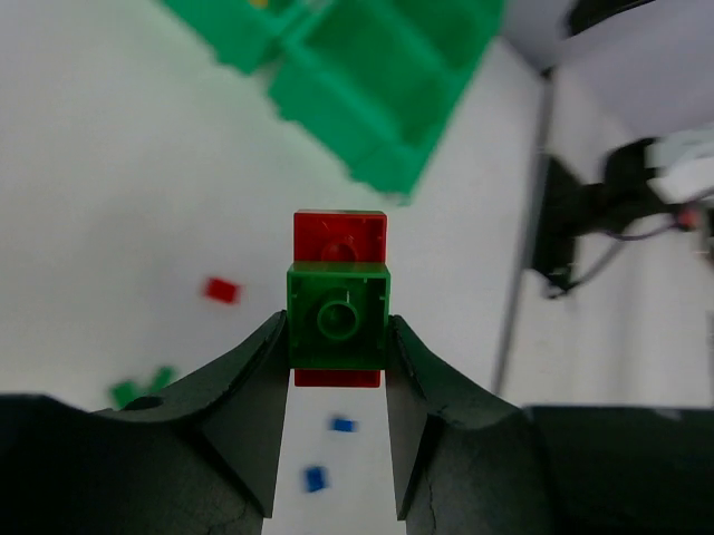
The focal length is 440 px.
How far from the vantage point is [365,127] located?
1.257 ft

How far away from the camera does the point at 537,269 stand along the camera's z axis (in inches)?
21.69

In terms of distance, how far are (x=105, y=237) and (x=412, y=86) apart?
328mm

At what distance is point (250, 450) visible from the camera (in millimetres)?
90

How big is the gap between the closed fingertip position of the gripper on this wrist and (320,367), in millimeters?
18

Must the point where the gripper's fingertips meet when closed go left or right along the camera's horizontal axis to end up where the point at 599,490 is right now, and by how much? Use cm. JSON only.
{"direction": "right", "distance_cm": 2.3}

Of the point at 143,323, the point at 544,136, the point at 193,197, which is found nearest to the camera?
the point at 143,323

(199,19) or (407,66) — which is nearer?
(199,19)

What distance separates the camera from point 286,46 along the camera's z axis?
1.141 feet

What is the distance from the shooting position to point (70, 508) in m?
0.040

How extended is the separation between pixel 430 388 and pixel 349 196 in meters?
0.359

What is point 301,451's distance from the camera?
349mm

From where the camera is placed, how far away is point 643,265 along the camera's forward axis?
2.376 ft

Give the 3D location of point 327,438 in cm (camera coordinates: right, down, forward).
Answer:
(-2.3, 14.1, 36.3)

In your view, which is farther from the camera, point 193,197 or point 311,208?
point 311,208

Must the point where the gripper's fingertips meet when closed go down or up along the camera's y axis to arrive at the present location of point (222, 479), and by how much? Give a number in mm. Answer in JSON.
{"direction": "down", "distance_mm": 17}

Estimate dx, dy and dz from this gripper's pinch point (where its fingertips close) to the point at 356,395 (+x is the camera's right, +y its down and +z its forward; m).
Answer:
(0.007, 0.093, 0.237)

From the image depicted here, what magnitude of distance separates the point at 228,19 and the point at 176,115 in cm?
8.9

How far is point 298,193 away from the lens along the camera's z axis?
0.399 meters

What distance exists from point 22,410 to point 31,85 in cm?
36.4

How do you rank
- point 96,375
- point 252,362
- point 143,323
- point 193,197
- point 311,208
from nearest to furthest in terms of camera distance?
point 252,362 → point 96,375 → point 143,323 → point 193,197 → point 311,208

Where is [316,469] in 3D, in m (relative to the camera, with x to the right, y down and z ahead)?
(-0.031, 0.159, 0.346)

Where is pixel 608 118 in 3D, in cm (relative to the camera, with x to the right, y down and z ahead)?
(44.0, -26.4, 75.1)

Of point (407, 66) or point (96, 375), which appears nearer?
point (96, 375)

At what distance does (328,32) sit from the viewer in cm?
44.7

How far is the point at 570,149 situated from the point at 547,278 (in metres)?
0.234

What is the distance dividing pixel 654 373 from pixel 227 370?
768 millimetres
